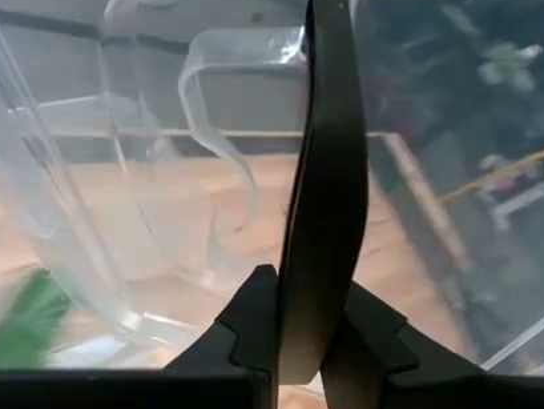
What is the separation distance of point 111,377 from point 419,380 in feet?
0.128

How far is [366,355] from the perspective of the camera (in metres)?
0.065

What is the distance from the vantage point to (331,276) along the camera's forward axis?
71mm

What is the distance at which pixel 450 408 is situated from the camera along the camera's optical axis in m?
0.041

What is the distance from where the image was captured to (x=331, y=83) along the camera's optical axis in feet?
0.161

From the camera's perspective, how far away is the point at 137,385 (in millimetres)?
34

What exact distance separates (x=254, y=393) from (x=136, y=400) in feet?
0.038

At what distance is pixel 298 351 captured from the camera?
0.268 ft

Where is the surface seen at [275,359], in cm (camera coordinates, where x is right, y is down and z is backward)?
(0.1, 2.4, -6.6)

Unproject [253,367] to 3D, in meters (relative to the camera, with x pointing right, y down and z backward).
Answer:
(-0.003, 0.022, -0.059)

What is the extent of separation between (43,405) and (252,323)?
42mm

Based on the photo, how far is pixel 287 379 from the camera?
0.088m

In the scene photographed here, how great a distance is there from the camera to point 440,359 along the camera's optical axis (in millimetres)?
62

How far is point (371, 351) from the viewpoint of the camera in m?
0.064

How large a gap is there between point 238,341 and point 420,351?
27mm

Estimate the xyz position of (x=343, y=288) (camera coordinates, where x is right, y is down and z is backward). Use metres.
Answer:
(0.012, 0.014, -0.073)
